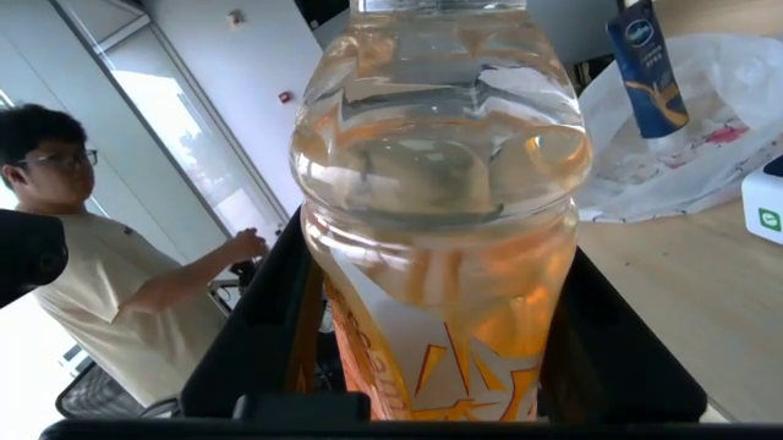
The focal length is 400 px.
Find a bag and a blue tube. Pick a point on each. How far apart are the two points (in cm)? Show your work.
Bag: at (653, 181), depth: about 43.7 cm
Blue tube: at (634, 28), depth: about 50.1 cm
Gap across the image: about 20.2 cm
Depth gap = 50.1 - 43.7 = 6.4 cm
Straight-line distance = sqrt(gap across the image^2 + depth gap^2) = sqrt(20.2^2 + 6.4^2) = 21.2 cm
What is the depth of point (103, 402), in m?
1.508
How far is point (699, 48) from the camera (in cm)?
50.9
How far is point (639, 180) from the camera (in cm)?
51.8
